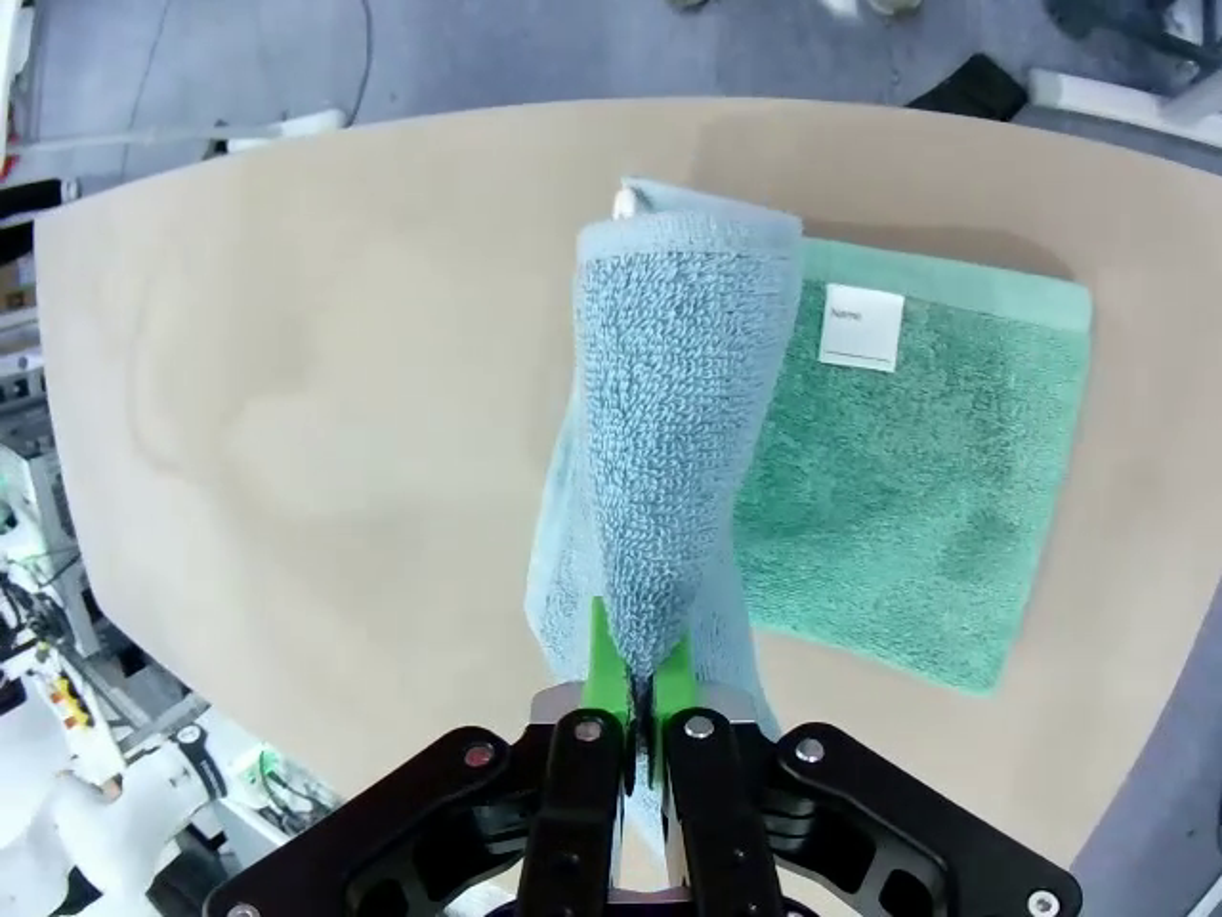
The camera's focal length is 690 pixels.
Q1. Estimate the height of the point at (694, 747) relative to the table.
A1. ~23.0 cm

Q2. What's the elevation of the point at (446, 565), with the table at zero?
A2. ~0.0 cm

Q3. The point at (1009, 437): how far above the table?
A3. ~2.7 cm

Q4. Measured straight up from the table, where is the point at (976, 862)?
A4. ~24.0 cm

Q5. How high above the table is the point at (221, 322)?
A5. ~0.0 cm

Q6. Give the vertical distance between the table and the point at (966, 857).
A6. ~23.9 cm

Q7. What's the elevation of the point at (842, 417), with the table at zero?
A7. ~2.3 cm

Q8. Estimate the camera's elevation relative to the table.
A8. ~30.6 cm

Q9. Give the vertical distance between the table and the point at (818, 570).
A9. ~2.9 cm

